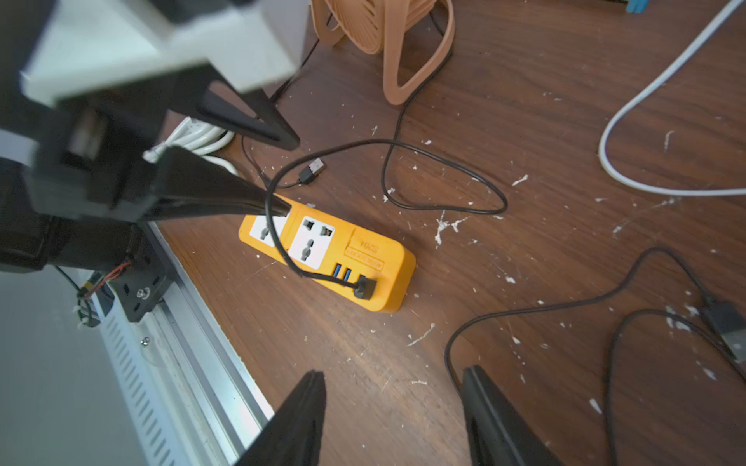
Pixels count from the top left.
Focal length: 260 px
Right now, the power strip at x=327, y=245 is 123mm from the gripper tips.
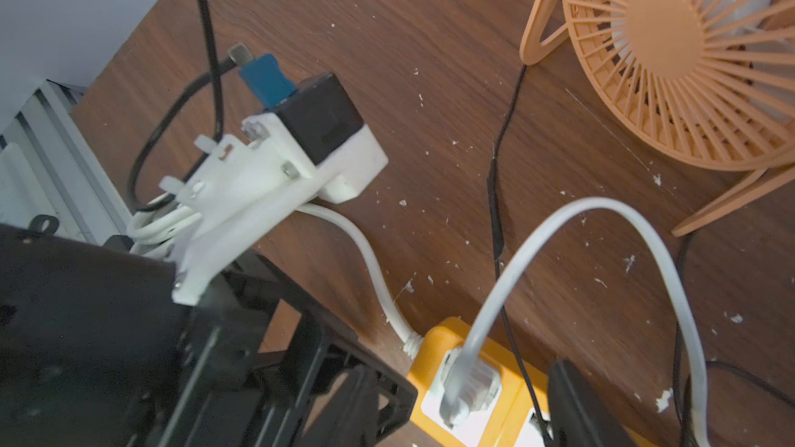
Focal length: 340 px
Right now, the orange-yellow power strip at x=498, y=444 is 103mm from the gripper tips.
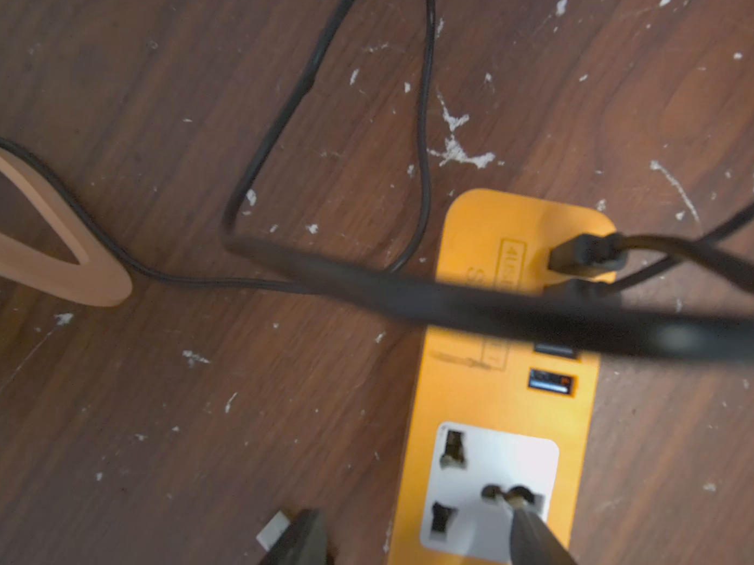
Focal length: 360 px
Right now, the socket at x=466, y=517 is 17mm from the gripper tips.
